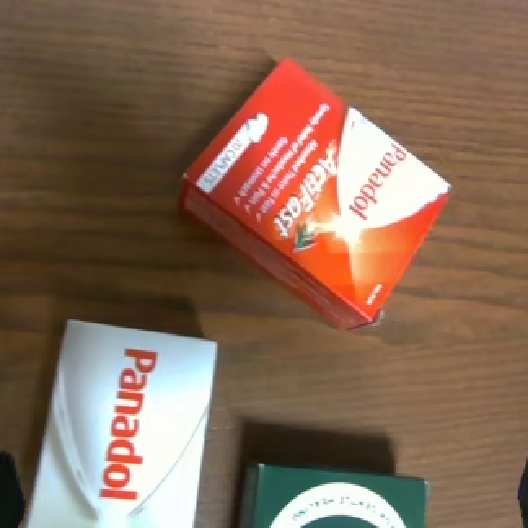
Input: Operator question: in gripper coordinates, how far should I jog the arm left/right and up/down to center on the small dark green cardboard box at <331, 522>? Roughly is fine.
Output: right: 3cm, then down: 8cm
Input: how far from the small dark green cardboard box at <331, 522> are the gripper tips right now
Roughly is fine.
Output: approx 10cm
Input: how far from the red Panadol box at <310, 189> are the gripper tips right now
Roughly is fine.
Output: approx 13cm
